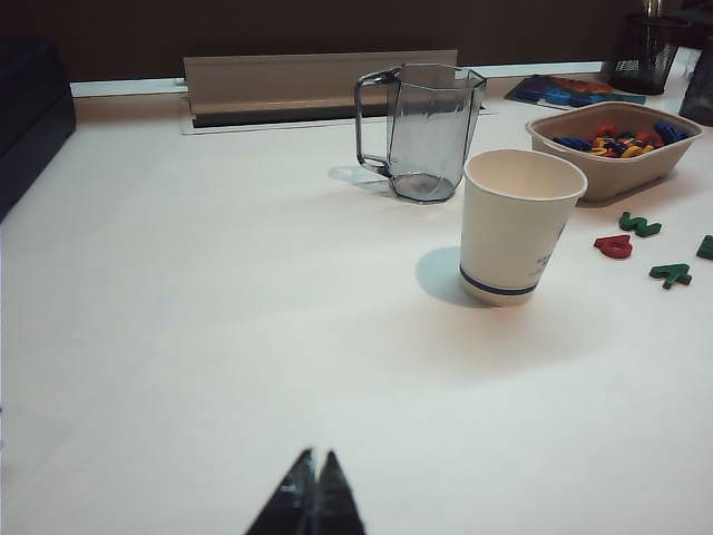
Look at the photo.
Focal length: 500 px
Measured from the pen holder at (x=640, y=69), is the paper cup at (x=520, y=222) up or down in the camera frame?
Down
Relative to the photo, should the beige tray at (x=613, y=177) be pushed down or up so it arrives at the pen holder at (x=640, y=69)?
Up
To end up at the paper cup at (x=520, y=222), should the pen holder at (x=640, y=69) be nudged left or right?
Left
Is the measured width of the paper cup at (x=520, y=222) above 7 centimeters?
No
